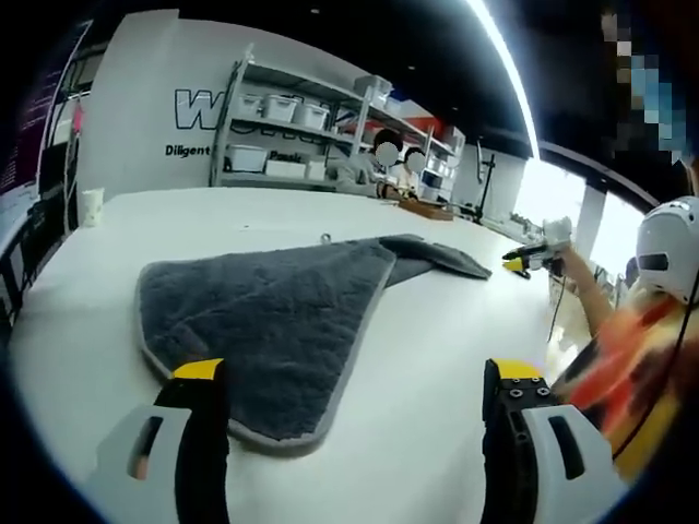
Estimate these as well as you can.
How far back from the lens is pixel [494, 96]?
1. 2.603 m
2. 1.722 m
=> 1.
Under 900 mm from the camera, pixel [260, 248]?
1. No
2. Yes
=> 2.
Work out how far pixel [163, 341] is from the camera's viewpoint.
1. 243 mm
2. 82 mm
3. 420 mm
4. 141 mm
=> 4.
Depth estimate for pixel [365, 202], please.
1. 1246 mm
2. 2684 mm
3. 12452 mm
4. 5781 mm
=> 1.
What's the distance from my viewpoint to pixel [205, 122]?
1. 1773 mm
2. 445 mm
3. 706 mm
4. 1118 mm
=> 1.
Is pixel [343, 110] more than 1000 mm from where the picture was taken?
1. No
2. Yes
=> 2.
